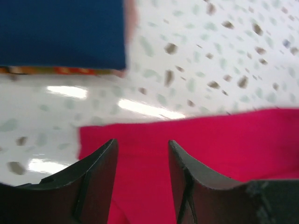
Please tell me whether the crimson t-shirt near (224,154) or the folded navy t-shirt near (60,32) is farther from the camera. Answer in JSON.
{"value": "crimson t-shirt"}
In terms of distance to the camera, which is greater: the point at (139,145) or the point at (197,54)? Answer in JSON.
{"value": "point at (197,54)"}
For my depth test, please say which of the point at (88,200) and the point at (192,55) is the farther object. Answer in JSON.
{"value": "point at (192,55)"}
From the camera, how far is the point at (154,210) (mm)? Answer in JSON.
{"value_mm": 255}
